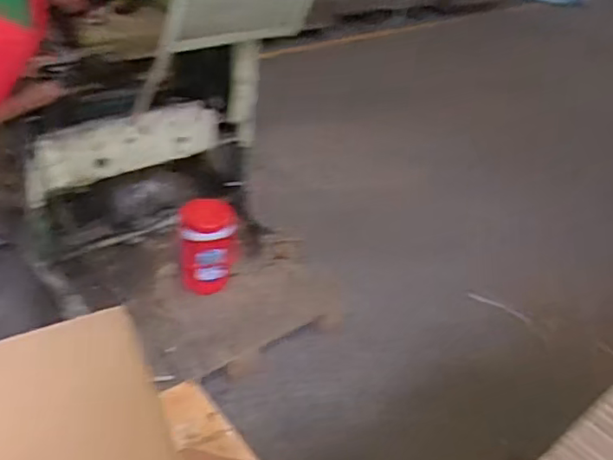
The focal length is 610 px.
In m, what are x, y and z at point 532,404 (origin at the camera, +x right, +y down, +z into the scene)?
(0.676, 0.520, 1.828)

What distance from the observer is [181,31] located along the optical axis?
131.3cm

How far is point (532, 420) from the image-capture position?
1.836 meters

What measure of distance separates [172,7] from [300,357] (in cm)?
99.4

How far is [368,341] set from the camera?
1.856 metres

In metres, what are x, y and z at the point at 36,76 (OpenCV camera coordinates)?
(-0.601, -0.341, 1.372)

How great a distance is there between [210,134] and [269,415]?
0.828 m

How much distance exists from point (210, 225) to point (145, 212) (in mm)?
280

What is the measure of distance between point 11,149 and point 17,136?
0.158ft

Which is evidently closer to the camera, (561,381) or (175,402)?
(175,402)

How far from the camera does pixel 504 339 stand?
5.847ft

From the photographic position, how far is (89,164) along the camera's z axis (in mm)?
1602

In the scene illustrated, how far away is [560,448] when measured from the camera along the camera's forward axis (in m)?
0.714

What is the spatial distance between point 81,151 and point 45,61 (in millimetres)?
267

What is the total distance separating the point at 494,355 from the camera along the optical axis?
5.642ft

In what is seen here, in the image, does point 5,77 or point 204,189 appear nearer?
point 5,77

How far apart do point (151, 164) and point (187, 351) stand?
0.540 m

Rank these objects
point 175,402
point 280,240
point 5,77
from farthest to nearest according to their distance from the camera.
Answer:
1. point 280,240
2. point 5,77
3. point 175,402

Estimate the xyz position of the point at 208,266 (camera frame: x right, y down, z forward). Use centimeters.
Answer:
(-28.0, 10.4, 174.6)

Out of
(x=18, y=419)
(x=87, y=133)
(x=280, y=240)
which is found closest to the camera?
(x=18, y=419)

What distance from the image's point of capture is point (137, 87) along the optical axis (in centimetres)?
149.7

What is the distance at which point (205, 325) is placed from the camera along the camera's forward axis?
1.854 meters

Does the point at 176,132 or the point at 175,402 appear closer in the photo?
the point at 175,402
